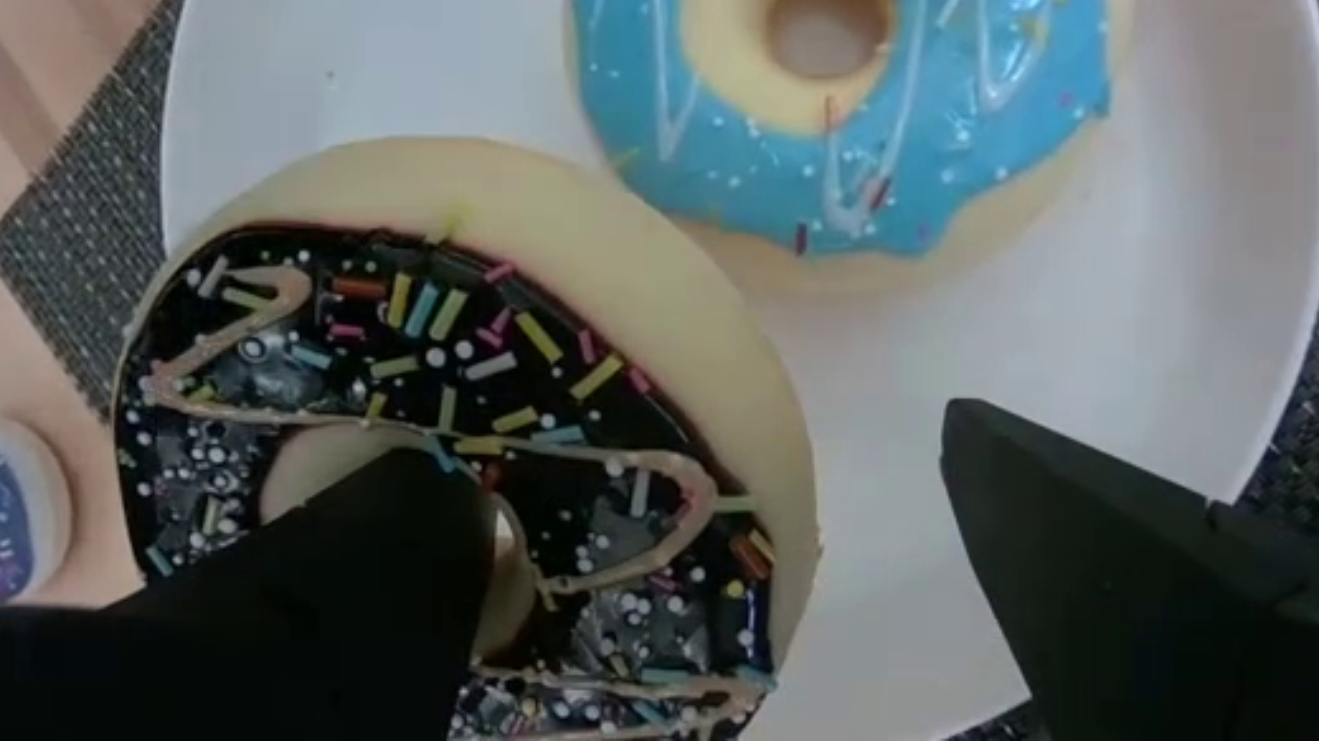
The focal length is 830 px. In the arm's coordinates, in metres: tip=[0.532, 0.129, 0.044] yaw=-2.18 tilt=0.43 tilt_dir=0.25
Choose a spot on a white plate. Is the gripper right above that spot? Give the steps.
White plate: at (1218, 310)
Going straight down, the gripper lands at: (728, 430)
Gap right in the picture ≈ 0.062 m
Gap up in the picture ≈ 0.015 m
Picture right, in the arm's axes = (cos(yaw), sin(yaw)) = (cos(-2.18), sin(-2.18)) = (-0.572, -0.820)
Picture up, in the arm's axes = (-sin(yaw), cos(yaw)) = (0.820, -0.572)
Move = gap right · picture right + gap up · picture up = 0.062 · (-0.572, -0.820) + 0.015 · (0.820, -0.572) = (-0.023, -0.059) m
Target = tip + move = (0.532, 0.129) + (-0.023, -0.059) = (0.509, 0.070) m
Length of the move = √((-0.023)² + (-0.059)²) = 0.063 m
Lined up (within 0.02 m)? 0.063 ≥ 0.02, so no
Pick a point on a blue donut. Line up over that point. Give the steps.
Blue donut: at (851, 34)
Going straight down, the gripper lands at: (728, 430)
Gap right in the picture ≈ 0.012 m
Gap up in the picture ≈ 0.054 m
Picture right, in the arm's axes = (cos(yaw), sin(yaw)) = (cos(-2.18), sin(-2.18)) = (-0.572, -0.820)
Picture up, in the arm's axes = (-sin(yaw), cos(yaw)) = (0.820, -0.572)
Move = gap right · picture right + gap up · picture up = 0.012 · (-0.572, -0.820) + 0.054 · (0.820, -0.572) = (0.037, -0.041) m
Target = tip + move = (0.532, 0.129) + (0.037, -0.041) = (0.569, 0.088) m
Length of the move = √(0.037² + (-0.041)²) = 0.055 m
Already lined up (within 0.02 m)? 0.055 ≥ 0.02, so no
